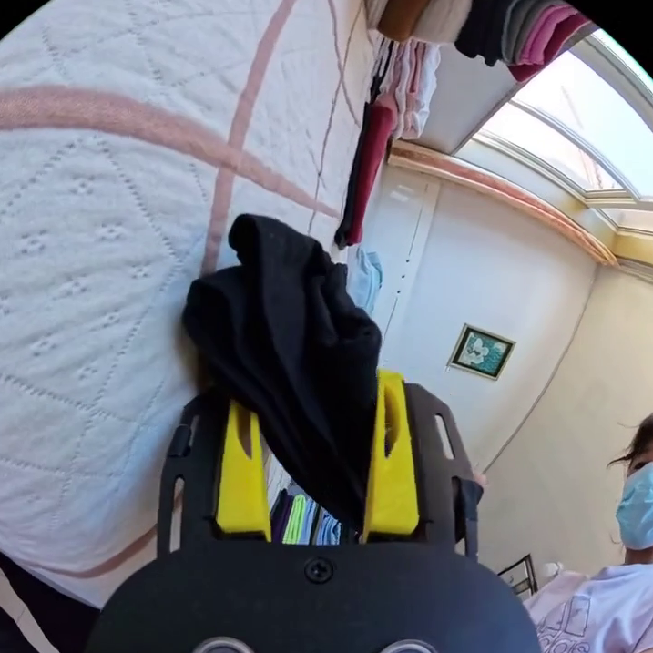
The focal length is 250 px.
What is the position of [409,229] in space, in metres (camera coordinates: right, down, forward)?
(0.669, -0.795, 1.974)

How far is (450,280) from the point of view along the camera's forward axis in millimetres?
2036

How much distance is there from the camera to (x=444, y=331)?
2165 mm

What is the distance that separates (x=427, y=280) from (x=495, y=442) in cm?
203.3

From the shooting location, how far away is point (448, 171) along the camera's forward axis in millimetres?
1567

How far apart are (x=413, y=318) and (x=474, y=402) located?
1113 millimetres

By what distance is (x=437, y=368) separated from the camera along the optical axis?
2.279 m

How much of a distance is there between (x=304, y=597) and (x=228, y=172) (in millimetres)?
160

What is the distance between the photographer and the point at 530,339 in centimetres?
199.9

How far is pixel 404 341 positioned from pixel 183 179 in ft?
7.584

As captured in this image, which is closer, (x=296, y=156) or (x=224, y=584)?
(x=224, y=584)

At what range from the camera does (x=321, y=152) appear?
0.878 feet

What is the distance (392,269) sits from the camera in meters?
2.086

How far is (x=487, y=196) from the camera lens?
1.770 meters

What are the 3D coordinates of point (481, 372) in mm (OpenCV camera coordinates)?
(1504, 390, 2194)

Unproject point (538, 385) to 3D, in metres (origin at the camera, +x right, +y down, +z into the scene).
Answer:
(2.236, 0.499, 2.098)

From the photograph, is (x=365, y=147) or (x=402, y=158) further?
(x=402, y=158)

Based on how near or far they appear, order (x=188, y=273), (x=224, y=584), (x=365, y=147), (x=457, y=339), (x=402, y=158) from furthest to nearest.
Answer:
(x=457, y=339)
(x=402, y=158)
(x=365, y=147)
(x=188, y=273)
(x=224, y=584)

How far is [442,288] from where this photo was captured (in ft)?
6.782

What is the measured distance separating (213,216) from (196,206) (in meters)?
0.015

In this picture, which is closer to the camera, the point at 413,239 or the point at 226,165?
the point at 226,165

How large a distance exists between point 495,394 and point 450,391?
0.510m

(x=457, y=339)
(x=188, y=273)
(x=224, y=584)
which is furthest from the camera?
(x=457, y=339)
